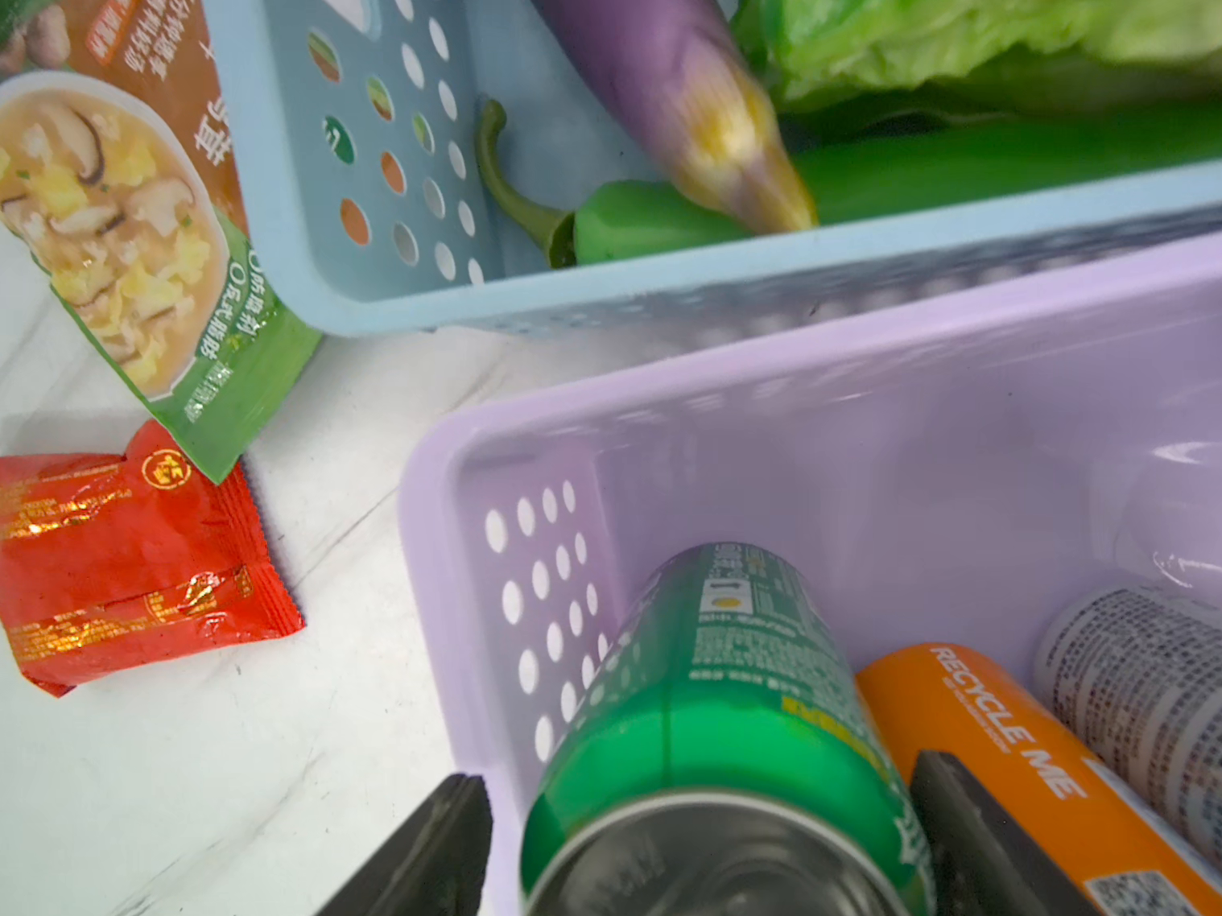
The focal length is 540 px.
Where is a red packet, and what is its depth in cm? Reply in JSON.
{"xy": [118, 561], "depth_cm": 17.6}
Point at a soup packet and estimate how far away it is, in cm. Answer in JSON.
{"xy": [118, 208], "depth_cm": 16.6}
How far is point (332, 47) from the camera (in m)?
0.10
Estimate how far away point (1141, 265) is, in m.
0.08
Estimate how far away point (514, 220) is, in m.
0.15
